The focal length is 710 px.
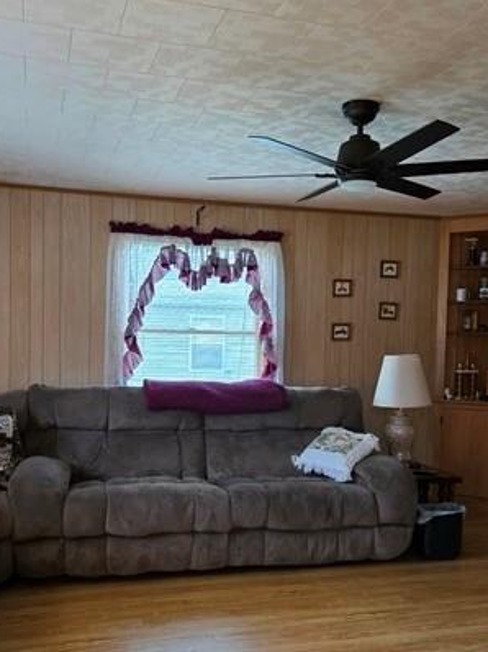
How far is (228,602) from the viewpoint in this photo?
11.5 ft

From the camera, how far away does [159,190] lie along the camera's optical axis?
5.15m

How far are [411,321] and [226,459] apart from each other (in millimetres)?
2138

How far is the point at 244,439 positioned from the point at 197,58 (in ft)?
8.57

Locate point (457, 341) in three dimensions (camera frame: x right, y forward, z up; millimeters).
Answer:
(1777, 5895, -136)

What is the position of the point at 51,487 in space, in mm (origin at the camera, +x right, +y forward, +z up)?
(-1035, 3735, -868)

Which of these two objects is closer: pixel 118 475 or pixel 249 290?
pixel 118 475

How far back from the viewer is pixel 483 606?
347cm

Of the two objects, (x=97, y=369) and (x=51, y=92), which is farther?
(x=97, y=369)

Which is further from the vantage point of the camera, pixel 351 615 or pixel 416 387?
pixel 416 387

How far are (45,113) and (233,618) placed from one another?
8.50ft

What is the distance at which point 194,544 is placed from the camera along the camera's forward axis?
386 centimetres

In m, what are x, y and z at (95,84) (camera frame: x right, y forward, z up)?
(-0.63, 3.13, 1.03)

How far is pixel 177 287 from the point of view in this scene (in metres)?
5.34

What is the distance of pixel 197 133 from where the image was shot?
12.5ft

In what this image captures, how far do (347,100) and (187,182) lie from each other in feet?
6.06

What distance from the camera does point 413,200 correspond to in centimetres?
518

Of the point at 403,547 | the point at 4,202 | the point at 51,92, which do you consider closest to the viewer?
the point at 51,92

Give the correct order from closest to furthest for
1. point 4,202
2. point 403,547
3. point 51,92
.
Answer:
point 51,92
point 403,547
point 4,202

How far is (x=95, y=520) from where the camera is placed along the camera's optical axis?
372cm

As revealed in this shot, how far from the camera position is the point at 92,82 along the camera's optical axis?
311 cm

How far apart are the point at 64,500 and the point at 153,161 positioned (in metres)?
2.07

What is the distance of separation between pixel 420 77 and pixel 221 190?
7.57 ft
